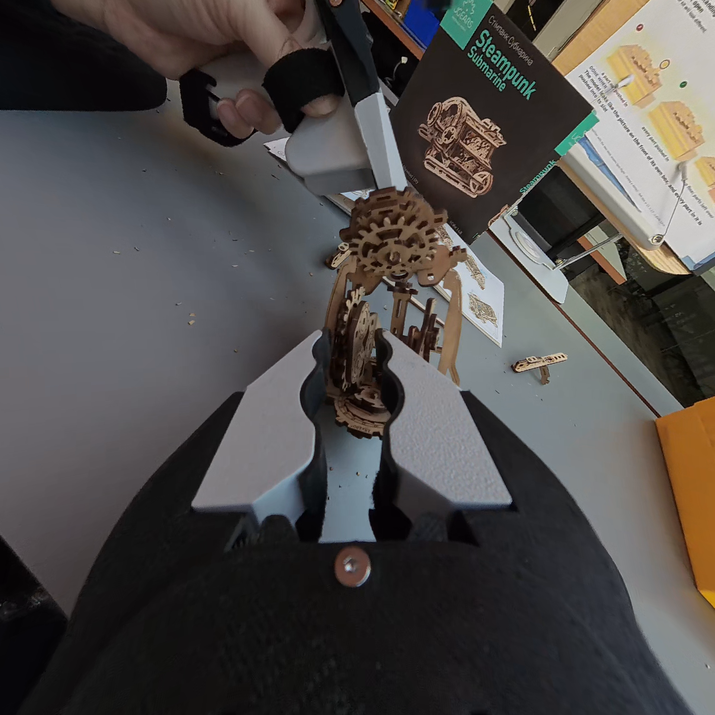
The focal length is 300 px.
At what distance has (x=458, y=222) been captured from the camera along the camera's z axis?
1.329 ft

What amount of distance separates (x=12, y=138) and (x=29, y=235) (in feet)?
0.216

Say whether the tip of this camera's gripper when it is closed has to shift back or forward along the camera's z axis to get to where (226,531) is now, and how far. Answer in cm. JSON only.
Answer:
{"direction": "back", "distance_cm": 9.4}

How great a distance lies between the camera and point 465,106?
1.135ft

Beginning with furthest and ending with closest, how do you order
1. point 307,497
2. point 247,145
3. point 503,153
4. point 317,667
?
point 503,153 > point 247,145 > point 307,497 > point 317,667

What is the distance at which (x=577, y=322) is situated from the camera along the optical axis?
0.513 meters

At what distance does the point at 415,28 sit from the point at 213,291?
2231mm

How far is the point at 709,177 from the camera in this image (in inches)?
14.64

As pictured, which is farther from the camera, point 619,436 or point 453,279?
point 619,436

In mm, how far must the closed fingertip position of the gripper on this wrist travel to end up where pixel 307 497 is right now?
94

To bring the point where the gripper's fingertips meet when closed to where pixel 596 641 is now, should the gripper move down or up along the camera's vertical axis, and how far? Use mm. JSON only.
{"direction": "down", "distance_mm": 53}

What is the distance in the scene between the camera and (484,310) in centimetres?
34.4

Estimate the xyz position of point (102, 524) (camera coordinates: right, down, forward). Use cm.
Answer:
(-8.8, 5.8, 10.4)

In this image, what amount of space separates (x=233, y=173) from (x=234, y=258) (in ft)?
0.292

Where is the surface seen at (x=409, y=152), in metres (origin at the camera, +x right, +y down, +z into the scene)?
(0.070, -0.276, 0.405)

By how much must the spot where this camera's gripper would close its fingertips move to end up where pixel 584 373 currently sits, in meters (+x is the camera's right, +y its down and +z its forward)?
(0.315, 0.036, 0.261)

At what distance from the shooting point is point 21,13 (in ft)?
0.552

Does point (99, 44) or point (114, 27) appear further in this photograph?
point (99, 44)

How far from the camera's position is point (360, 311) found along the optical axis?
13.9 cm

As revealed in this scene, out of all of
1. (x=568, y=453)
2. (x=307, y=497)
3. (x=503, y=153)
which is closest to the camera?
(x=307, y=497)

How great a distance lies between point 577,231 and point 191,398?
1.513 meters

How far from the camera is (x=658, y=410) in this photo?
1.671ft

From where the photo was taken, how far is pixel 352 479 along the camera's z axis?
6.30 inches

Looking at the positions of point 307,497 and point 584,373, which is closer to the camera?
point 307,497

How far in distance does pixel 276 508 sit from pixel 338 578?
0.072ft

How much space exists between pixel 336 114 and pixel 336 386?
143 millimetres

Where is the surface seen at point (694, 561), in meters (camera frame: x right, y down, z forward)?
(0.338, 0.204, 0.301)
